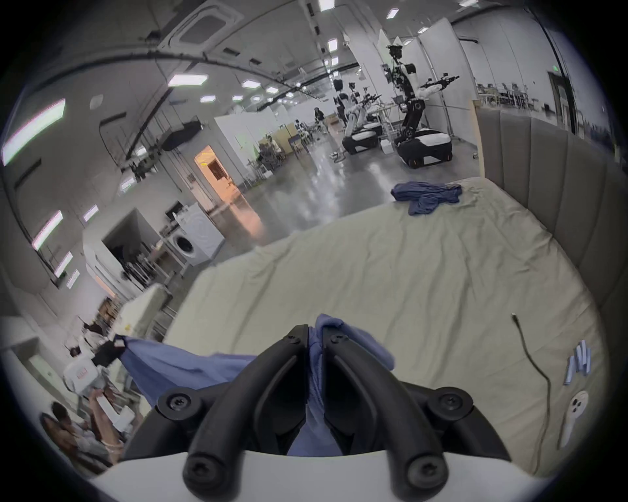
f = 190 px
Operator: Which of pixel (237, 295) or pixel (397, 275) is the shorter distance from the camera?
Robot: Pixel (397, 275)
Operator: Which of pixel (339, 164) or pixel (279, 317) is the shorter distance from the camera?
Robot: Pixel (279, 317)
Operator: Which of pixel (222, 256) or pixel (301, 191) is the shorter distance from the camera?
Robot: Pixel (222, 256)
Operator: Checking: how far is pixel (292, 257) from my camera right now (cm)? A rough figure will do. Spell it out.
Robot: Eighty-six centimetres
Operator: Estimate the true distance between pixel (301, 191) and pixel (237, 295). (Unit: cm) A rough figure will do. Spell it out.
Robot: Two hundred sixty-eight centimetres
Operator: Judging from the image, how far is pixel (222, 256) from pixel (339, 164) (cm)? A rough figure will do. Spell it out.
Robot: Two hundred seventy-one centimetres
